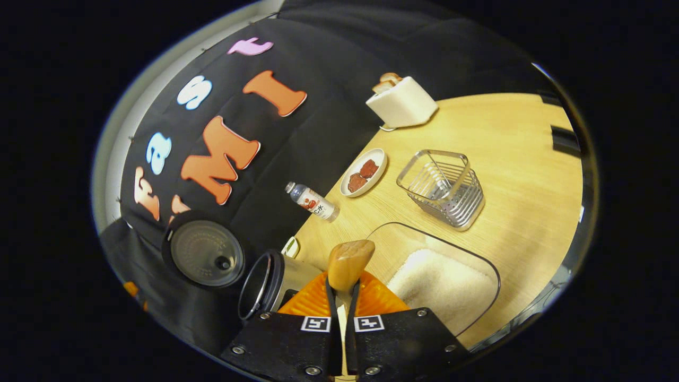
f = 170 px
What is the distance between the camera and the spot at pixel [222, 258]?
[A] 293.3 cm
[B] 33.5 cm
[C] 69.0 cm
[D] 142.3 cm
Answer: B
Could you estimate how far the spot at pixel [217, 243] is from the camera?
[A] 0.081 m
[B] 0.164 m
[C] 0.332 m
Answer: C
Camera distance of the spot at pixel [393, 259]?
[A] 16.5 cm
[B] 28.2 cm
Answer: B
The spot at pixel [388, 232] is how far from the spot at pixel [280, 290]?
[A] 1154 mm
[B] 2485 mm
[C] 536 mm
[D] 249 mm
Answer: D
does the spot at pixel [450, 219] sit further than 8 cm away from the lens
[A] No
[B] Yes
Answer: B
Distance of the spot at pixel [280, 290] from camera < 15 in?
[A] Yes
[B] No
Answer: A
